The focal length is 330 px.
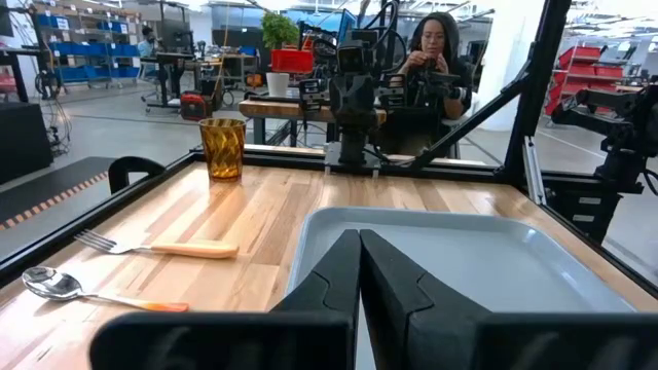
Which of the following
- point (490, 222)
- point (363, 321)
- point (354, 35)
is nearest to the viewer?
point (363, 321)

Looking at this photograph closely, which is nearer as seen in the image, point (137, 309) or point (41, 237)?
point (137, 309)

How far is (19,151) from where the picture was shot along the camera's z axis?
115.72 inches

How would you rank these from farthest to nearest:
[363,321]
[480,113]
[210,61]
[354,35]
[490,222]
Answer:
[210,61], [480,113], [354,35], [490,222], [363,321]

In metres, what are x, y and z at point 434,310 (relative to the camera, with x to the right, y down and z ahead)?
(0.018, 0.021, 0.058)

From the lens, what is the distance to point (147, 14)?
15.662ft

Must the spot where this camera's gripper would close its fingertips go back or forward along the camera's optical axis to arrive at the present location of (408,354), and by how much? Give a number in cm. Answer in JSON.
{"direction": "back", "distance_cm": 4.9}

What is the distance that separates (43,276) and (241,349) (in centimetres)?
42.3

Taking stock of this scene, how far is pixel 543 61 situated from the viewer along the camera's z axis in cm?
65.2

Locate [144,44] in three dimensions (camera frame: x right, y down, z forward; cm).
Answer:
(-277.8, -212.9, 490.3)

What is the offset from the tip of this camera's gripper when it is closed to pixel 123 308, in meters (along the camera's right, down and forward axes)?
(-0.217, 0.102, 0.220)

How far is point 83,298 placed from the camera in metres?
0.340

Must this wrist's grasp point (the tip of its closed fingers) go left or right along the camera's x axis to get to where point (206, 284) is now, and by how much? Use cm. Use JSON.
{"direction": "left", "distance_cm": 15.1}

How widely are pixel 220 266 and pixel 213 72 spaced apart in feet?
18.671

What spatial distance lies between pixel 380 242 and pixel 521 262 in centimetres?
44.0

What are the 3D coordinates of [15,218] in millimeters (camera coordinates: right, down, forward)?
(-2119, 205, 2214)

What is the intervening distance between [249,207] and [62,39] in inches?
206.69

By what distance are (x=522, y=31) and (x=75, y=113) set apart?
6.472 meters

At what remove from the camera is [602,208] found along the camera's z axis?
0.758 meters

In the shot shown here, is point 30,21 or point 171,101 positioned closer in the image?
point 30,21

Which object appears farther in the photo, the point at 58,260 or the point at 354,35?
the point at 354,35

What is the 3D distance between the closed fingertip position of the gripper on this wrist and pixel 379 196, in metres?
0.542

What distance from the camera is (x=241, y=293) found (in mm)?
363

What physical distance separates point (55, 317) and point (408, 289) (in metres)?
0.387

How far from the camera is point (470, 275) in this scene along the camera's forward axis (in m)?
0.415

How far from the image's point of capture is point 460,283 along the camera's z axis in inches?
15.76

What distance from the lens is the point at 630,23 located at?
4.415 metres
